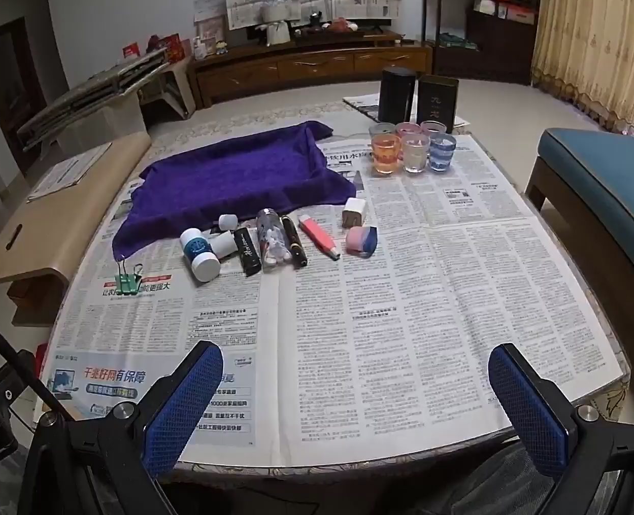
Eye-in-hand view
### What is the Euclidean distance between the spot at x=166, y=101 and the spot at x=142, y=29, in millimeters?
849 millimeters or so.

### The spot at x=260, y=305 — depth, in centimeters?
Maybe 34.1 centimeters.

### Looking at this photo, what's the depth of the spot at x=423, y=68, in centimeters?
Roughly 193.6 centimeters.

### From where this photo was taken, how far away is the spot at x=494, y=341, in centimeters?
27.0 centimeters.

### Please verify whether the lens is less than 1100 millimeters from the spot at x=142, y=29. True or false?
false

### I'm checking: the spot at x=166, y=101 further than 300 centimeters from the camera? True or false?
false

